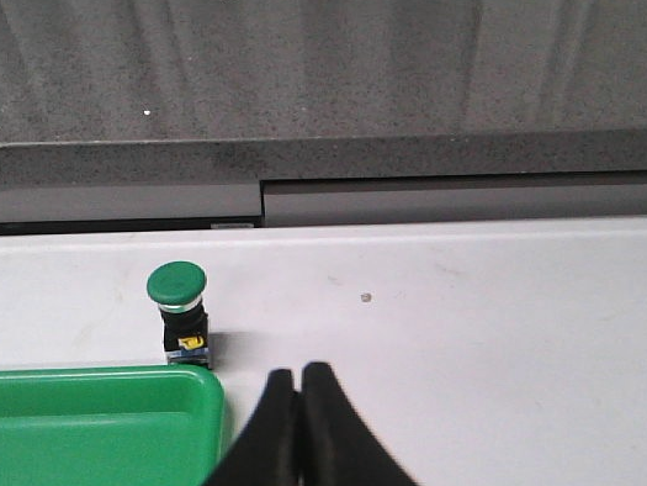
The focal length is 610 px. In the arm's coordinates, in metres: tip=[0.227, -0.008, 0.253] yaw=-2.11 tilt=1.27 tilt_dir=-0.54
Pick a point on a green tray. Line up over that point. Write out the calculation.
Green tray: at (67, 463)
Where the gripper would land: below the picture
Gap right in the picture ≈ -0.155 m
Gap up in the picture ≈ 0.148 m
Picture right, in the arm's axes = (cos(yaw), sin(yaw)) = (cos(-2.11), sin(-2.11)) = (-0.513, -0.858)
Picture up, in the arm's axes = (-sin(yaw), cos(yaw)) = (0.858, -0.513)
Move = gap right × picture right + gap up × picture up = -0.155 × (-0.513, -0.858) + 0.148 × (0.858, -0.513) = (0.206, 0.057) m
New position = tip + move = (0.227, -0.008) + (0.206, 0.057) = (0.433, 0.049) m
Length of the move = √(0.206² + 0.057²) = 0.214 m
Lined up before moving (within 0.02 m)? 0.214 ≥ 0.02, so no
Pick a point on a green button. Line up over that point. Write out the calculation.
Green button: at (176, 284)
Where the gripper would land: below the picture
Gap right in the picture ≈ -0.085 m
Gap up in the picture ≈ 0.222 m
Picture right, in the arm's axes = (cos(yaw), sin(yaw)) = (cos(-2.11), sin(-2.11)) = (-0.513, -0.858)
Picture up, in the arm's axes = (-sin(yaw), cos(yaw)) = (0.858, -0.513)
Move = gap right × picture right + gap up × picture up = -0.085 × (-0.513, -0.858) + 0.222 × (0.858, -0.513) = (0.234, -0.041) m
New position = tip + move = (0.227, -0.008) + (0.234, -0.041) = (0.461, -0.049) m
Length of the move = √(0.234² + (-0.041)²) = 0.238 m
Lined up before moving (within 0.02 m)? 0.238 ≥ 0.02, so no
